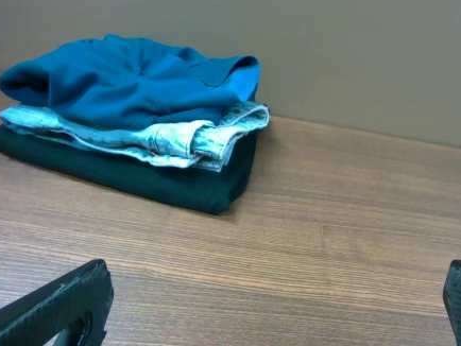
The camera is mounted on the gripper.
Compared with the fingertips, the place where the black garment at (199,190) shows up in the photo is higher.
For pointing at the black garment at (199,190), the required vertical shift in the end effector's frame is down.
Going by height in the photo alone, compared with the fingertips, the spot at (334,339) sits lower.
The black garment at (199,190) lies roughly 0.287m from the fingertips.
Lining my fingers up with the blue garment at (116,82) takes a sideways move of 0.184m left.
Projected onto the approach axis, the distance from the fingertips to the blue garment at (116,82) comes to 0.309m.
